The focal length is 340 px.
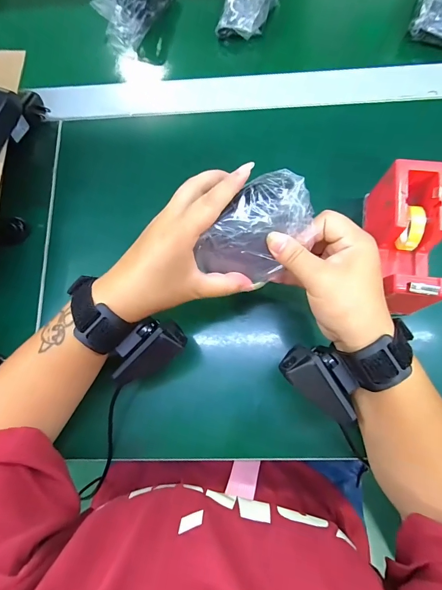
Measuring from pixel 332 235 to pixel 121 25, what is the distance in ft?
1.44

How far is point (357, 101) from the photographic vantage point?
0.40 m

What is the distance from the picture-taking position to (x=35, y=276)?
379mm

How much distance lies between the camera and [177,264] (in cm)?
24.5

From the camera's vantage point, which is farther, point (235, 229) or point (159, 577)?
point (235, 229)

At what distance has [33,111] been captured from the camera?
1.338ft

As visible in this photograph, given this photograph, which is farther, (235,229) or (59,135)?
(59,135)

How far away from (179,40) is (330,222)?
0.41m

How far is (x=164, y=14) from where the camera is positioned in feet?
1.56

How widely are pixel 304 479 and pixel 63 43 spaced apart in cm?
76.7

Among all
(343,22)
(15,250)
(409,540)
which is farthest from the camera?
(343,22)

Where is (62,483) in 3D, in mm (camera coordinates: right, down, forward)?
(-131, 155, 276)

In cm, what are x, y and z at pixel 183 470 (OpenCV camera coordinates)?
(-4.6, 21.3, 40.8)

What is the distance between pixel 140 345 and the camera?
282mm

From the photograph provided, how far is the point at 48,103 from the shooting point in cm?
42.0

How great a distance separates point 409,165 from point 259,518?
0.33m

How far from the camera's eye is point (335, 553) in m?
0.24

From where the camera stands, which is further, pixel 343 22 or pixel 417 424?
pixel 343 22

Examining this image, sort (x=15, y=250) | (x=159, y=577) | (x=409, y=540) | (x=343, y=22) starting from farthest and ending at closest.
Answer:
(x=343, y=22) > (x=15, y=250) > (x=409, y=540) > (x=159, y=577)

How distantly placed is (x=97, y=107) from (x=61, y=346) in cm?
33.5

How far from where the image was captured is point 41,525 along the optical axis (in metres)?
0.23

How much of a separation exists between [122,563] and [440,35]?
61.8cm

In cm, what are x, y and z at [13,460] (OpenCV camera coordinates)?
(-15.3, 12.2, 24.6)
